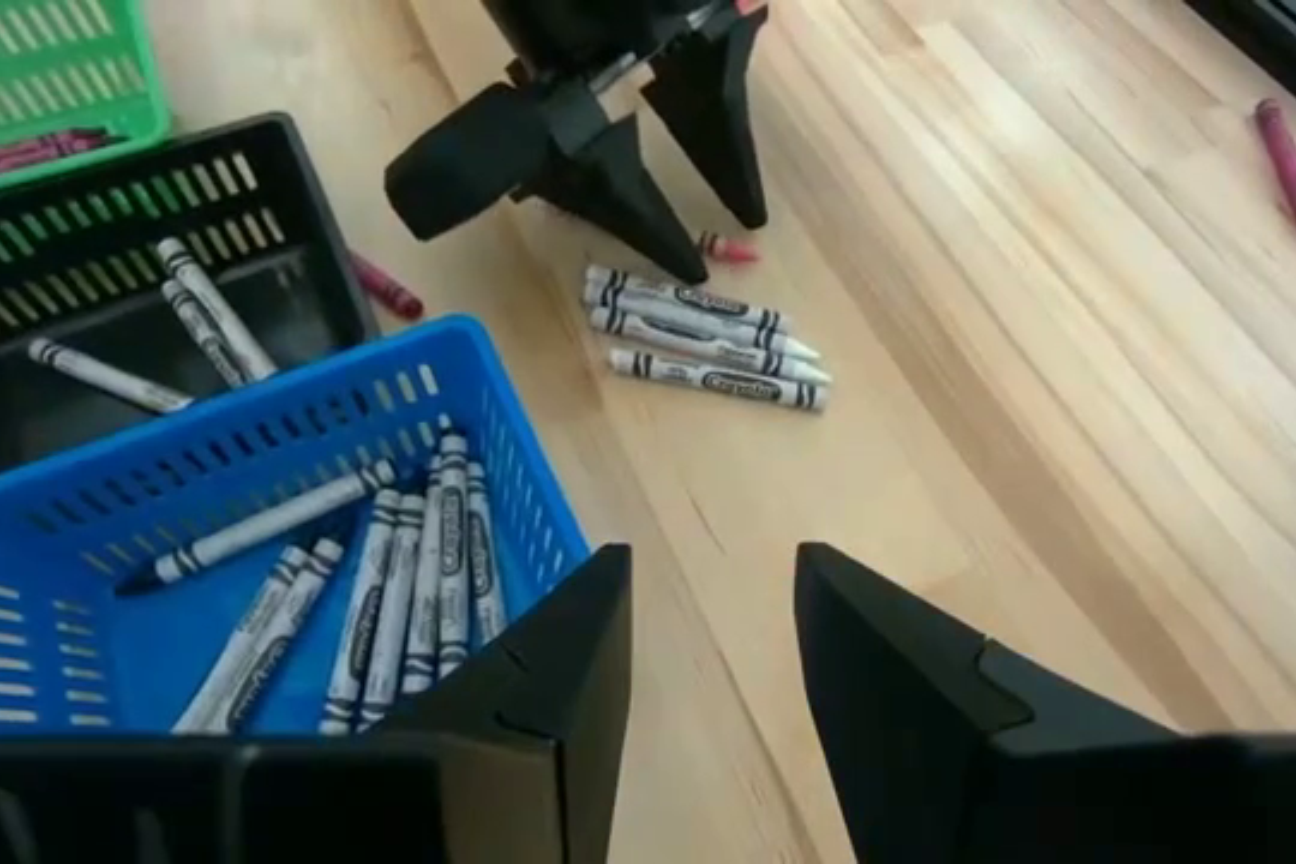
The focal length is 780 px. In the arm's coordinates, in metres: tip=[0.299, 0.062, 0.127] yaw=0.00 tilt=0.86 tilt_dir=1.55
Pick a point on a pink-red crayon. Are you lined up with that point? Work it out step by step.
Pink-red crayon: at (1285, 154)
Spot straight below the gripper: (674, 722)
Error right in the image ≈ 0.287 m
Error up in the image ≈ 0.252 m
Image right, in the arm's axes = (cos(yaw), sin(yaw)) = (cos(0.00), sin(0.00)) = (1.000, 0.000)
Image up, in the arm's axes = (-sin(yaw), cos(yaw)) = (0.000, 1.000)
Move = error right × image right + error up × image up = 0.287 × (1.000, 0.000) + 0.252 × (0.000, 1.000) = (0.287, 0.252) m
New position = tip + move = (0.299, 0.062) + (0.287, 0.252) = (0.586, 0.314) m
Distance to move = √(0.287² + 0.252²) = 0.382 m
Lined up (within 0.02 m)? 0.382 ≥ 0.02, so no
